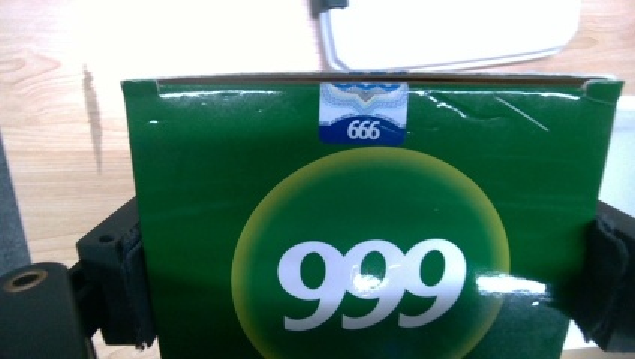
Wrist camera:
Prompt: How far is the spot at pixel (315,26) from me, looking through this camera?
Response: Around 29.2 cm

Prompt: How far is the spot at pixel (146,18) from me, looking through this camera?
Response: Around 27.2 cm

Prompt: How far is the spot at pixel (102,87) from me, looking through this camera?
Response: Around 27.7 cm

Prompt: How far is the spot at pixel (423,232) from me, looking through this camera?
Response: Around 6.6 cm

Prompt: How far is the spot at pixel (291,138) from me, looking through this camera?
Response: Around 6.1 cm

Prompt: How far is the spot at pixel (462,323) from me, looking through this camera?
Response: Around 7.1 cm

